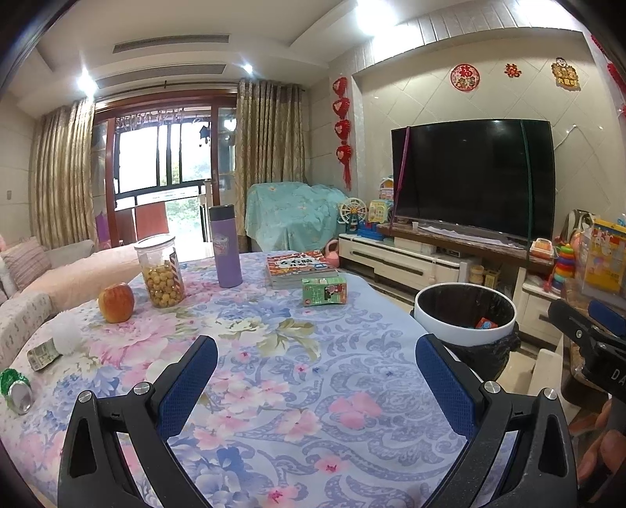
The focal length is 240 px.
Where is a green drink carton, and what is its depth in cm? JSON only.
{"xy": [325, 291], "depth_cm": 45.0}
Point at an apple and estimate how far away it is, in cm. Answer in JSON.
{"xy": [116, 303], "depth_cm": 37.0}
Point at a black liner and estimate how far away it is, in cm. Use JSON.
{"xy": [466, 313], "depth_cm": 42.9}
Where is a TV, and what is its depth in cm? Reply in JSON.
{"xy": [473, 180], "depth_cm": 116.1}
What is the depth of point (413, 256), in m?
1.43
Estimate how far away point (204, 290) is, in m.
0.54
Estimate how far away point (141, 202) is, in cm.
290.1
